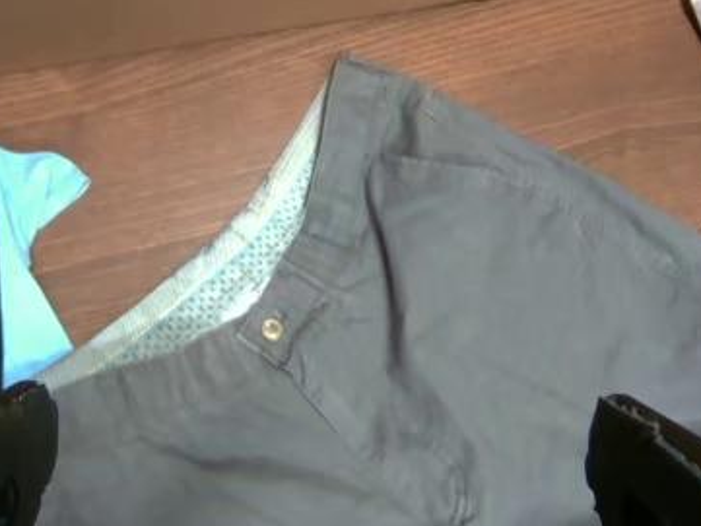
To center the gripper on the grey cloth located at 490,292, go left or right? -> Right.
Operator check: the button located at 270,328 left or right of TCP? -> Left.
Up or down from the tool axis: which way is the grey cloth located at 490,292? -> Down.
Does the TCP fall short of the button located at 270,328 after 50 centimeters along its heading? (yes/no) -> No.
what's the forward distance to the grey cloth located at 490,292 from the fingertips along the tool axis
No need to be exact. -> 35 centimeters.
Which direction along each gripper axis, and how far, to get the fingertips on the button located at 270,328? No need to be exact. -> 4 centimeters to the left, then 22 centimeters down, then 30 centimeters forward.
